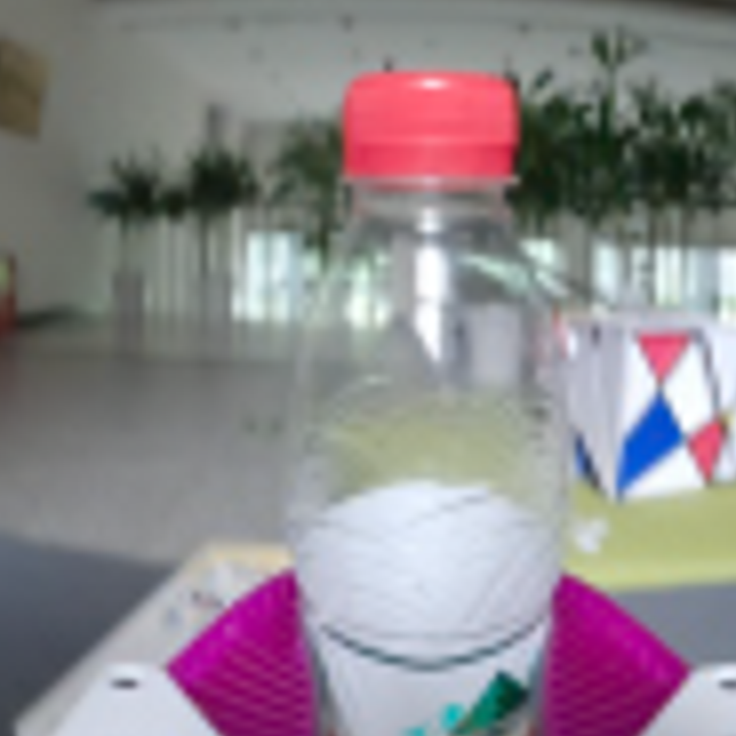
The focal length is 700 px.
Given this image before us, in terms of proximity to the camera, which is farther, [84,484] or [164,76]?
[164,76]

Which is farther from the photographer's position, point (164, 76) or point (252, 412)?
point (164, 76)

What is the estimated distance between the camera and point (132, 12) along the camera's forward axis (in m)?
5.81

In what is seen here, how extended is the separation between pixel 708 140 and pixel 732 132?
0.19m

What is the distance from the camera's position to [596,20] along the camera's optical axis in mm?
5684

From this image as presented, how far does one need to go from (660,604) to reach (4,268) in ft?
16.98

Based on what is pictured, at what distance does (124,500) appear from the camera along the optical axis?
1869mm

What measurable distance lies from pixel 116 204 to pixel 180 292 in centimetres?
203.2

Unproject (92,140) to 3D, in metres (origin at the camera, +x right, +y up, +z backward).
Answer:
(-2.694, 2.114, -6.110)

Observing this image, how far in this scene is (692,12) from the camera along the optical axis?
16.825 ft

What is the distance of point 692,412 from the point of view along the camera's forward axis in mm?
789

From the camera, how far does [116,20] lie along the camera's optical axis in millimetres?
6010

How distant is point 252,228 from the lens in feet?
25.21

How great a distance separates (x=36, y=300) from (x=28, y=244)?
50.0 centimetres

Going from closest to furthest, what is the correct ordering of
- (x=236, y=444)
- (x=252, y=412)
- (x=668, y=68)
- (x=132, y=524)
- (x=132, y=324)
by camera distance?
(x=132, y=524)
(x=236, y=444)
(x=252, y=412)
(x=132, y=324)
(x=668, y=68)

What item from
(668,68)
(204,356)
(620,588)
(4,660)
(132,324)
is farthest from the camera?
(668,68)

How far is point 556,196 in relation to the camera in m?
3.59

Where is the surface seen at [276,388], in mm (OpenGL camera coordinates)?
(-464, -104, -3512)

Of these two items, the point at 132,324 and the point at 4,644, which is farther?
the point at 132,324

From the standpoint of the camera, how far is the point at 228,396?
3299 mm

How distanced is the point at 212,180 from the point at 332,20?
2127 millimetres

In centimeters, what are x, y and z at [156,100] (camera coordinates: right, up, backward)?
(-253.4, 305.9, -750.2)

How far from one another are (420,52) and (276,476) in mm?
6366
